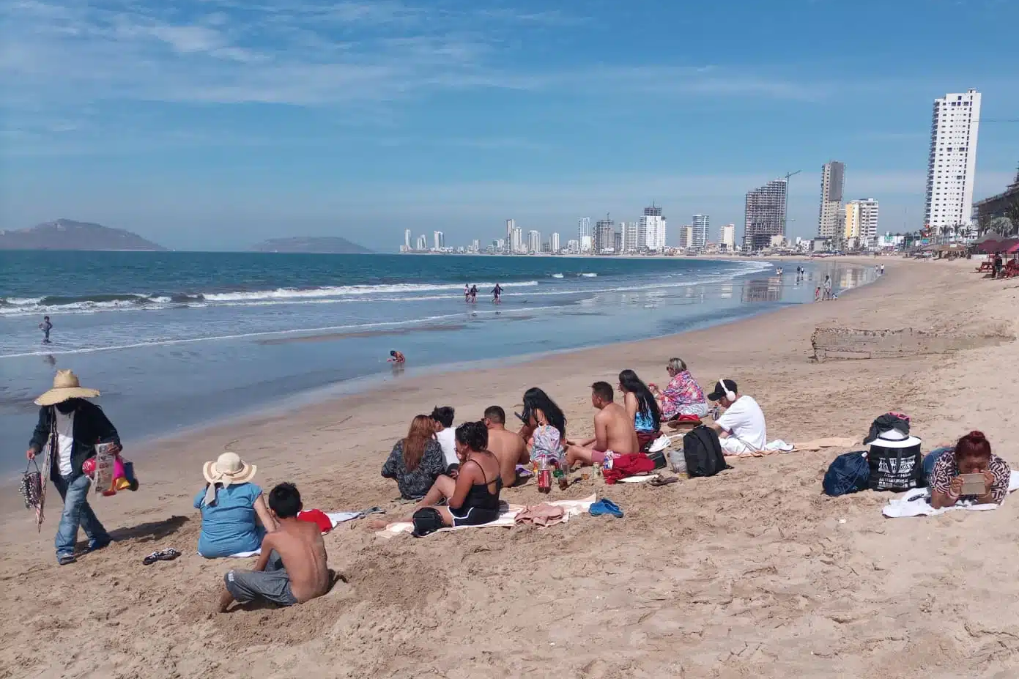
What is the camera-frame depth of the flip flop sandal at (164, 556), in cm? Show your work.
Edge pixels: (143, 559), (181, 552)
Actual span parallel to the image plane ≈ 28.9 cm
Span in pixels = sqrt((181 - 143)^2 + (559 - 552)^2) = 39 px
Focal length ≈ 770 px
Depth = focal length * actual span / span in pixels = 770 * 28.9 / 39 = 570.6 cm
